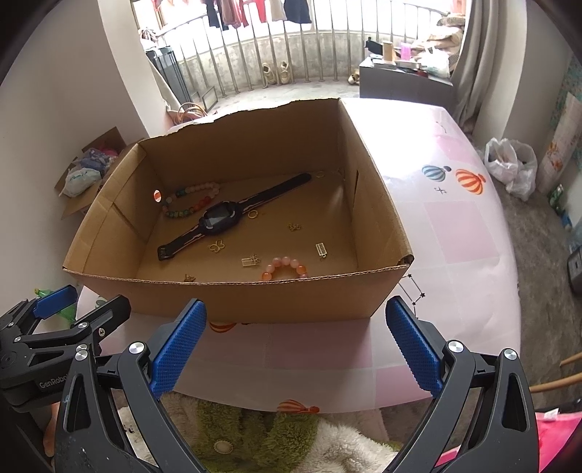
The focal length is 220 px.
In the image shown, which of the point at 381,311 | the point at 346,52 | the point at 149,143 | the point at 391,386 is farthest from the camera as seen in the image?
the point at 346,52

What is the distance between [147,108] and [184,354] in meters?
1.382

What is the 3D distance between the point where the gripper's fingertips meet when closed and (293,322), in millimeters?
85

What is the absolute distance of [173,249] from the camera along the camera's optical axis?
0.917ft

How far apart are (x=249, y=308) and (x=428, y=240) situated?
0.221 meters

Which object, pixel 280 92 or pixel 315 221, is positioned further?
pixel 280 92

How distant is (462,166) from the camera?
0.311m

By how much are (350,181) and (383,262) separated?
0.424 ft

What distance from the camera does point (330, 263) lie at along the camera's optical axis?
243 millimetres

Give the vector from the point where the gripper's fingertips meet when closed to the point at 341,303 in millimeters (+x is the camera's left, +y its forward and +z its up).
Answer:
(-31, 24, -9)

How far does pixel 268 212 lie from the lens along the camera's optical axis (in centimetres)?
29.7

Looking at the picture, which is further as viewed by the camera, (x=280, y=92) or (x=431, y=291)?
(x=280, y=92)

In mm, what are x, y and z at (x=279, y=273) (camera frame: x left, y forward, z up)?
(19, 243, -37)

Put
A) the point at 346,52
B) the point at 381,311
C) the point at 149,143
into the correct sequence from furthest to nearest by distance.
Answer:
the point at 346,52 > the point at 149,143 > the point at 381,311

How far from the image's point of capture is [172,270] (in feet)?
0.873

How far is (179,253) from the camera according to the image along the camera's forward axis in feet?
0.919

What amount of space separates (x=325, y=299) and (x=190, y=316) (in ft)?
0.280

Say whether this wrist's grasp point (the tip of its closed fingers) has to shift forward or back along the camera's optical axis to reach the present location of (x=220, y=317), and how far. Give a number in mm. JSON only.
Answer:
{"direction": "forward", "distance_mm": 65}

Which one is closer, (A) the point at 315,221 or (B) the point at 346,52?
(A) the point at 315,221

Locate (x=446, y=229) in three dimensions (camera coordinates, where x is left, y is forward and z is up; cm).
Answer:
(-19.9, 24.6, 1.4)

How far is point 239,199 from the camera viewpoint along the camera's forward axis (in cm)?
32.0

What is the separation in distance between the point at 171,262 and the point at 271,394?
0.696ft

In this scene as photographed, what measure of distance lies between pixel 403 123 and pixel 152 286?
0.516 meters

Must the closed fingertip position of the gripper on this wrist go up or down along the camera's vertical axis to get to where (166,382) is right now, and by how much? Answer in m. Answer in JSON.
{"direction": "down", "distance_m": 0.023}

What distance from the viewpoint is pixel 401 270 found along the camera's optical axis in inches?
4.37

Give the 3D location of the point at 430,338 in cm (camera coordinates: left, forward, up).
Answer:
(-5.8, 7.6, -4.2)

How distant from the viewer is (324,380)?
17.6 cm
